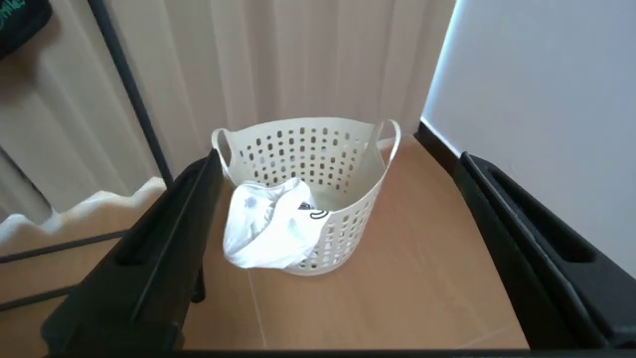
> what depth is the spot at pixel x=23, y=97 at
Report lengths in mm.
approx. 833 millimetres
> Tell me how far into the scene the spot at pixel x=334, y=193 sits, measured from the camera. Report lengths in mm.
approx. 1116 millimetres
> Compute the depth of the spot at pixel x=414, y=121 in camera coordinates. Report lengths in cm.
approx. 140.4 centimetres
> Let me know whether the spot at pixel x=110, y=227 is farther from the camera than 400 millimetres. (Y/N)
Y
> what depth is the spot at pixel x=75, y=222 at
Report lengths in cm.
approx. 107.9 centimetres
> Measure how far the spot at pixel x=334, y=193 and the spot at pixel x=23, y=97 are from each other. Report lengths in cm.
approx. 90.4 centimetres
